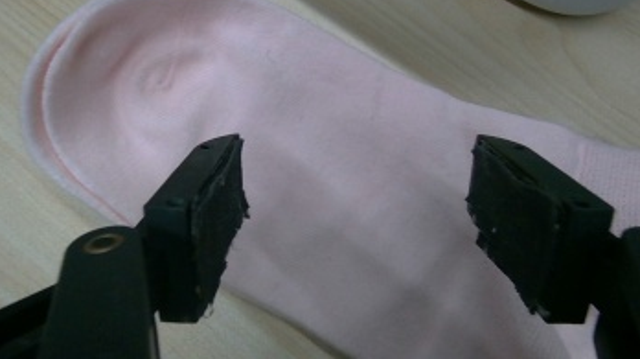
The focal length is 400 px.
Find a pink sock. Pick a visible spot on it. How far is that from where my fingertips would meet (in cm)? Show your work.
Where the fingertips would meet: pixel (354, 161), depth ≈ 11.2 cm
Pink sock: pixel (339, 194), depth ≈ 12.4 cm
Forward = object depth − fingertip depth = 12.4 − 11.2 = 1.2 cm
Right of the fingertips ≈ -0.4 cm
Down from the fingertips ≈ 1.1 cm
Total distance = √(forward² + right² + down²) = √(1.2² + (-0.4)² + 1.1²) = 1.7 cm
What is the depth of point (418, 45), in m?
0.138
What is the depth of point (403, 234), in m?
0.121
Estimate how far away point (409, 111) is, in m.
0.131
